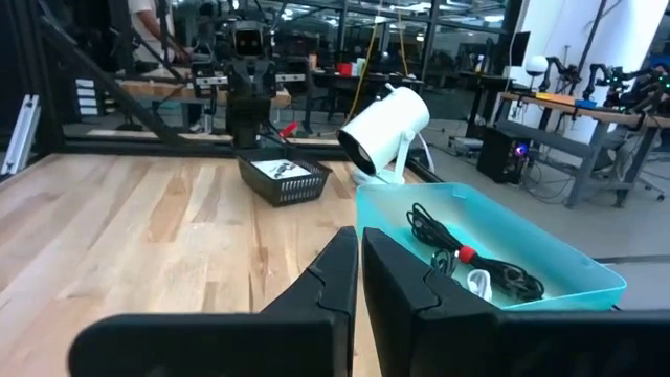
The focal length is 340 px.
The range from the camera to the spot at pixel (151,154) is 67.8 cm.
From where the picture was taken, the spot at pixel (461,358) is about 4.6 cm away.
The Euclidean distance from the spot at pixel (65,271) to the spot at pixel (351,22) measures 446.1 cm.
